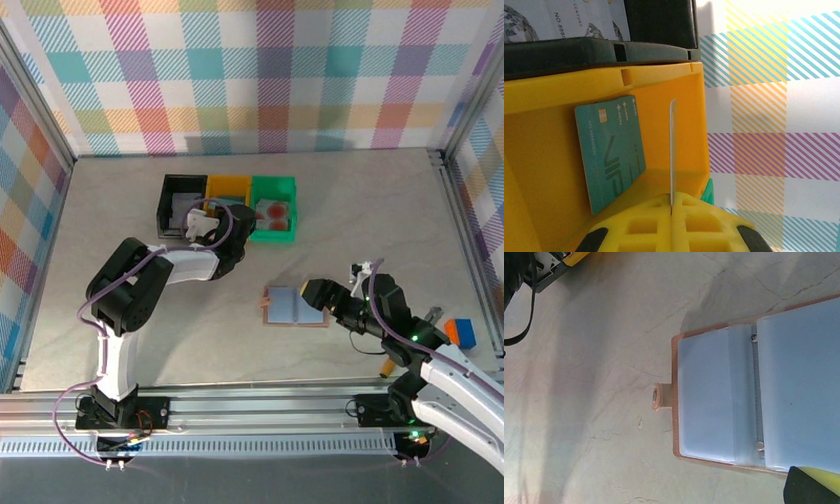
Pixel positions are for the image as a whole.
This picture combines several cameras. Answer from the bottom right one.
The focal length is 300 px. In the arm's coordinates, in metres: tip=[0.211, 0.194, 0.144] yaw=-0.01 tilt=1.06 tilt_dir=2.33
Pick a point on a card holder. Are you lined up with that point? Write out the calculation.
Card holder: pixel (781, 399)
Where the gripper would land if lowered straight down: (807, 459)
Error right in the image ≈ -0.010 m
Error up in the image ≈ 0.034 m
Image right, in the arm's axes = (cos(yaw), sin(yaw)) = (cos(-0.01), sin(-0.01)) = (1.000, -0.010)
Image up, in the arm's axes = (-sin(yaw), cos(yaw)) = (0.010, 1.000)
Move = error right × image right + error up × image up = -0.010 × (1.000, -0.010) + 0.034 × (0.010, 1.000) = (-0.010, 0.034) m
Target = tip + move = (0.211, 0.194) + (-0.010, 0.034) = (0.201, 0.228) m
Length of the move = √((-0.010)² + 0.034²) = 0.035 m
Lined up (within 0.02 m)? 0.035 ≥ 0.02, so no
